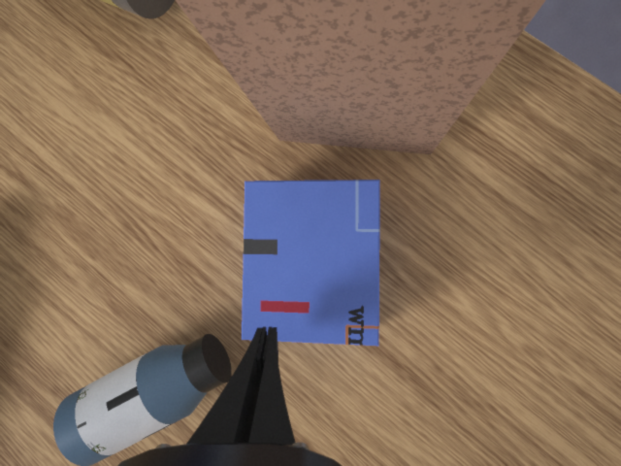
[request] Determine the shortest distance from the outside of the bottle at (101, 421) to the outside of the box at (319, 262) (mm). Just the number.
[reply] 27
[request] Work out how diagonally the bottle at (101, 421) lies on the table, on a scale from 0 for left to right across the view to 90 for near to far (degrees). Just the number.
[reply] 28
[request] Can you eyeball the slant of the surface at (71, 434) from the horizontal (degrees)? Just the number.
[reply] 4
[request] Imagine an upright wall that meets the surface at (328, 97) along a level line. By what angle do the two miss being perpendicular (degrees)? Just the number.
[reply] 90
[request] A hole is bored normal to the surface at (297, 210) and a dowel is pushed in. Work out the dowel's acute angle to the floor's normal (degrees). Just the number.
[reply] 0
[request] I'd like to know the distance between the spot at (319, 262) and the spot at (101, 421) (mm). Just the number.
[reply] 147
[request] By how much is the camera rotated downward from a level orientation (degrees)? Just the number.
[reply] 82
